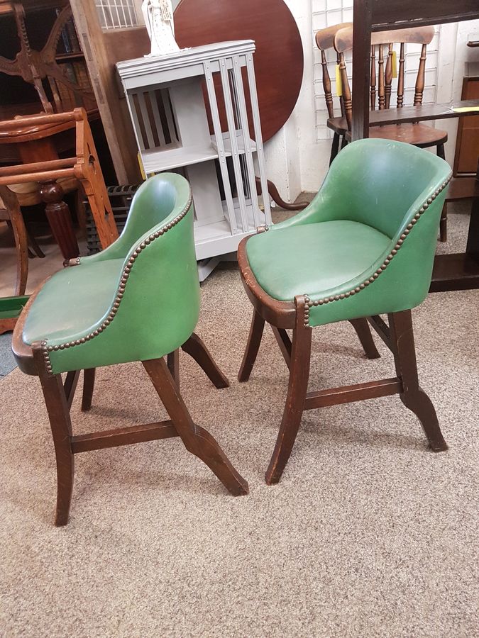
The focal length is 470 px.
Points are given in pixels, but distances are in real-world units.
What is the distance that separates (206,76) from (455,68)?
1564 mm

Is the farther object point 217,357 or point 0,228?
point 0,228

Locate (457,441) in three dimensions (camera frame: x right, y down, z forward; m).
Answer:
(0.60, 0.34, 1.29)

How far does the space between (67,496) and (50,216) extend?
4.43 feet

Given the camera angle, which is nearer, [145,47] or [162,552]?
[162,552]

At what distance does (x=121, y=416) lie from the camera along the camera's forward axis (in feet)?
5.16

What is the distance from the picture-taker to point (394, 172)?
116 cm

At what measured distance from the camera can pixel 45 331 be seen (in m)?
1.06

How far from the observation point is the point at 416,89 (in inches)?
93.0

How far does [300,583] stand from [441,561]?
0.31m

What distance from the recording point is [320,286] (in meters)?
1.04

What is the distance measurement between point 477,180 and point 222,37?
5.06 ft

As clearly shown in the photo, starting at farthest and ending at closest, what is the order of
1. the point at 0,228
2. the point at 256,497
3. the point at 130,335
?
the point at 0,228
the point at 256,497
the point at 130,335

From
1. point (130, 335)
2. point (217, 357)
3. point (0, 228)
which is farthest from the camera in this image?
point (0, 228)

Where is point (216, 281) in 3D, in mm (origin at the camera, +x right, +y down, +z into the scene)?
(-114, -187, 2357)

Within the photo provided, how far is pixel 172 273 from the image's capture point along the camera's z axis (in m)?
1.00

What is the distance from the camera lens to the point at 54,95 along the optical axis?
9.05 feet

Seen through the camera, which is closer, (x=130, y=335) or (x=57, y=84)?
(x=130, y=335)

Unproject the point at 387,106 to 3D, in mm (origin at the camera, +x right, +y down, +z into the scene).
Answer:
(769, -1102, 2439)

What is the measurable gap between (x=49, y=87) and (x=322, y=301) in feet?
9.09

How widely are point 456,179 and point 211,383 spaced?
153cm

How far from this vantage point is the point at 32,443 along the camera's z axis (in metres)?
1.51

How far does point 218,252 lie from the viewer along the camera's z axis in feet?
7.30
